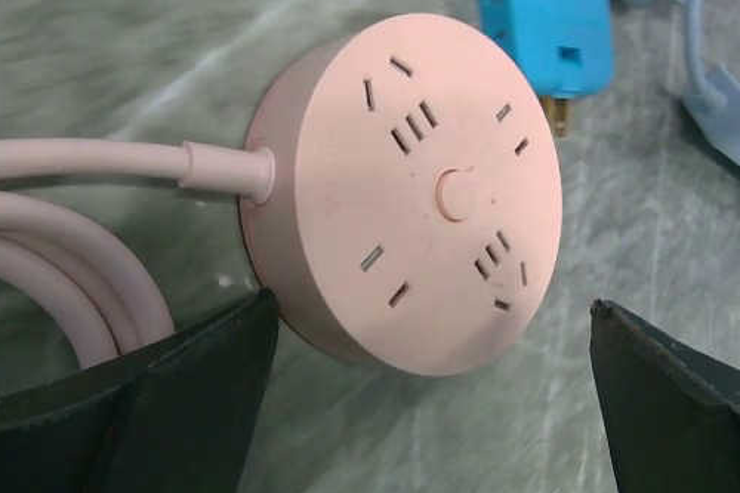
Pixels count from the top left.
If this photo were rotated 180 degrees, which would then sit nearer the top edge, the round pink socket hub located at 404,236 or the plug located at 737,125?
the round pink socket hub

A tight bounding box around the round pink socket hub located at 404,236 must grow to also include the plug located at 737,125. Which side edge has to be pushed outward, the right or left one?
right

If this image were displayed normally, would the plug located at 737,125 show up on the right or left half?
right

